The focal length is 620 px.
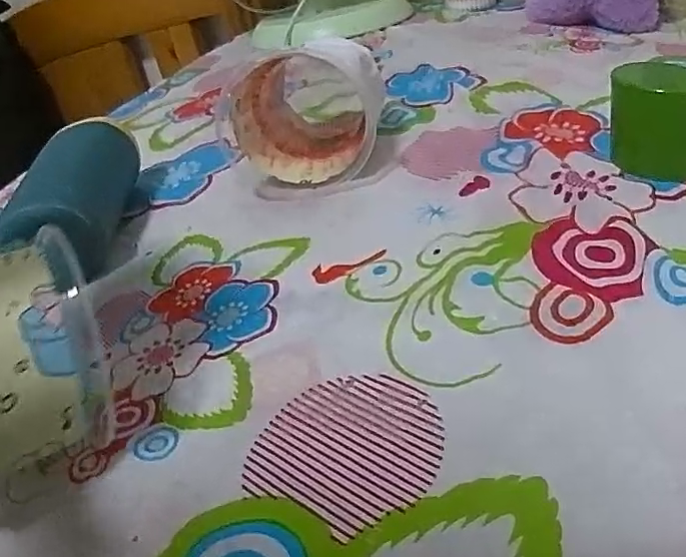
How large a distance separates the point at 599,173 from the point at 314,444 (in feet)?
0.621

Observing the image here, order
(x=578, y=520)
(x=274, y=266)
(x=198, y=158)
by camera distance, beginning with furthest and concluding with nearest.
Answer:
(x=198, y=158), (x=274, y=266), (x=578, y=520)

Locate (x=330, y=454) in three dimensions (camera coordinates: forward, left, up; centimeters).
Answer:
(17.4, 0.4, -5.1)

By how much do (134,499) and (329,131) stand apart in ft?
0.802

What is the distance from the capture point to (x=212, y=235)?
300 mm

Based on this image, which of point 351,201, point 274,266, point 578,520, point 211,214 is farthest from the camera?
point 211,214

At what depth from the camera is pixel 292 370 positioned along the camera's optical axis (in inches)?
8.12

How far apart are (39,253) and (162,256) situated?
12.1cm

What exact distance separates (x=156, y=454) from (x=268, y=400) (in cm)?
4.2

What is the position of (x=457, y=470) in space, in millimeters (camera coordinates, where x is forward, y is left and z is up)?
(159, -31, -52)

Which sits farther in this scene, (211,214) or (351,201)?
(211,214)

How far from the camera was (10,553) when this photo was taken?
169 millimetres

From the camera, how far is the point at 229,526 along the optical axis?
16.1cm

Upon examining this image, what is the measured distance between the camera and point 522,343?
0.193 metres

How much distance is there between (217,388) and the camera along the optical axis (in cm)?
20.9

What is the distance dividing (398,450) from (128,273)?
0.587 feet

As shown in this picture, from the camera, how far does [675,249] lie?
0.712ft

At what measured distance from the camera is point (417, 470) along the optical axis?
6.40 inches

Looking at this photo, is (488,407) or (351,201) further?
(351,201)

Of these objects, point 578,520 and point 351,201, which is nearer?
point 578,520

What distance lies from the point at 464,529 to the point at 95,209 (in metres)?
0.229

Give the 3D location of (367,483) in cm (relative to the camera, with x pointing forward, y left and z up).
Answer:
(16.3, -0.6, -5.6)

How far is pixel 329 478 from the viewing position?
167 millimetres
